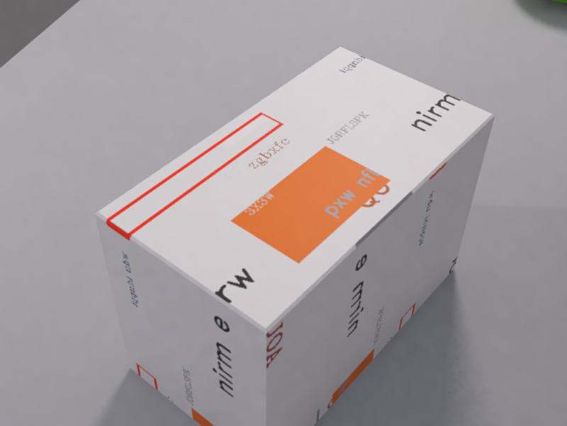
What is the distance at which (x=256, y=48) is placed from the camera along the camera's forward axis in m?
0.439

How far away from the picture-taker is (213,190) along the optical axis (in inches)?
9.03

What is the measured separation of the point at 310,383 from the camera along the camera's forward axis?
9.36 inches

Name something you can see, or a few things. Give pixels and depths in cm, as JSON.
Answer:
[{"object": "box", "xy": [293, 241], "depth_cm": 21.4}]

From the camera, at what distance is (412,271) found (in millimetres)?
269

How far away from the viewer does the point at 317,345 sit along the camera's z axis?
0.744 feet

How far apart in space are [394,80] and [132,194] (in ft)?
0.353

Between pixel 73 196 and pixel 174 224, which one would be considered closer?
pixel 174 224

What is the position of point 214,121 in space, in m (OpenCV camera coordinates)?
(-0.036, -0.048, 0.388)

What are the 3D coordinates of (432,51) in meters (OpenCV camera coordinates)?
(0.088, -0.096, 0.440)

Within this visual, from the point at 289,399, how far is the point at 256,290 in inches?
1.86

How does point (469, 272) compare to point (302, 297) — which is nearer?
point (302, 297)

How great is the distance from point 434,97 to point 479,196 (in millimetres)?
98

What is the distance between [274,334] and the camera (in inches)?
7.73

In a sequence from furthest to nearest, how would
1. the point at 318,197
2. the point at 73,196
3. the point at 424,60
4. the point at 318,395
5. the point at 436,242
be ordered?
the point at 424,60 > the point at 73,196 > the point at 436,242 > the point at 318,395 > the point at 318,197

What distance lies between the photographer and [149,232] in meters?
0.216

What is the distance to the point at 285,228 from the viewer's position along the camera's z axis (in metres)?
0.218

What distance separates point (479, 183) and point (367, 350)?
12.4 centimetres
